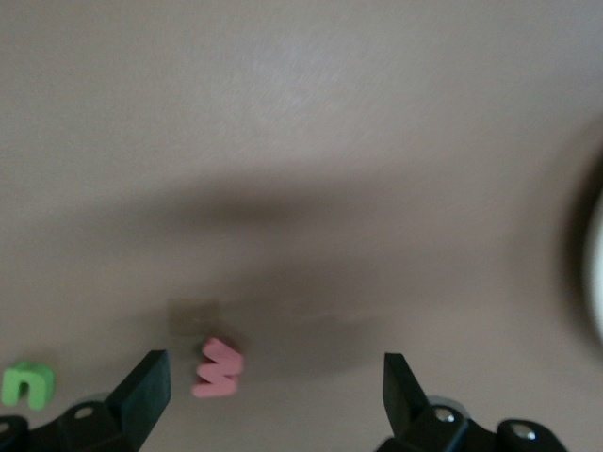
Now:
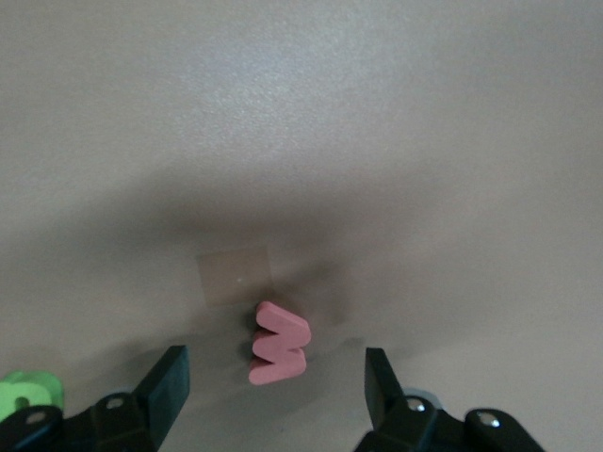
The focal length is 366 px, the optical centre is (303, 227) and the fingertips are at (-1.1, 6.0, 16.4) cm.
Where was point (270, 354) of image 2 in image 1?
[210, 377]
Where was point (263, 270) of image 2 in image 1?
[213, 315]
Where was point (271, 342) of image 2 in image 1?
[212, 368]
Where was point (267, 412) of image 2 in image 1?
[204, 419]
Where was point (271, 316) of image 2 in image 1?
[214, 350]
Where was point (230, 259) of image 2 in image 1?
[191, 304]
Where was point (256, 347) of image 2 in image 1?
[201, 370]
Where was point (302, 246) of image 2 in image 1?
[245, 301]
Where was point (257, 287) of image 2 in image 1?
[208, 326]
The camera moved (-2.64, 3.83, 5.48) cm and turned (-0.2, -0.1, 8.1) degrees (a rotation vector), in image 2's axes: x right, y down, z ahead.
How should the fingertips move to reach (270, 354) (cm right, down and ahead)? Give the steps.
Match in image 1: (210, 377)
Lens distortion: small
Without the rotation = (210, 377) rotated by (0.2, 0.1, -8.1) degrees = (233, 387)
Disparity in x = 233 - 270 = -37 px
Pixels from centre = 233 - 303 = -70 px
Depth = (focal length * move right - pixels from centre * move ahead) / disparity = (366 * (-2.64) - (-70) * 5.48) / (-37) = (-966.24 - (-383.6)) / (-37) = -582.64 / (-37) = 15.7 cm
Right of the camera = (x - centre x) * depth / focal length = (270 - 303) * 15.7 / 366 = -1.4 cm
Down from the camera = (y - centre y) * depth / focal length = (354 - 227) * 15.7 / 366 = 5.4 cm
Offset = (right, down, depth) - fingertips = (-1.4, 5.4, 15.7) - (-1.1, 6.0, 16.4) = (-0.3, -0.6, -0.7) cm
Between the fingers? yes
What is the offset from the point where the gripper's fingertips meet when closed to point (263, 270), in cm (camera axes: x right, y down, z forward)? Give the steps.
Match in image 1: (213, 315)
Lens distortion: small
Without the rotation = (213, 315) rotated by (0.2, 0.1, -8.1) degrees = (227, 325)
Disparity in y = 325 - 270 = 55 px
Pixels from centre = 325 - 227 = 98 px
Depth = (focal length * move down - pixels from centre * move ahead) / disparity = (366 * 3.83 - 98 * 5.48) / 55 = (1401.78 - 537.04) / 55 = 864.74 / 55 = 15.7 cm
Right of the camera = (x - centre x) * depth / focal length = (263 - 303) * 15.7 / 366 = -1.7 cm
Down from the camera = (y - centre y) * depth / focal length = (270 - 227) * 15.7 / 366 = 1.8 cm
Offset = (right, down, depth) - fingertips = (-1.7, 1.8, 15.7) - (-1.1, 6.0, 16.4) = (-0.6, -4.2, -0.7) cm
Between the fingers? no
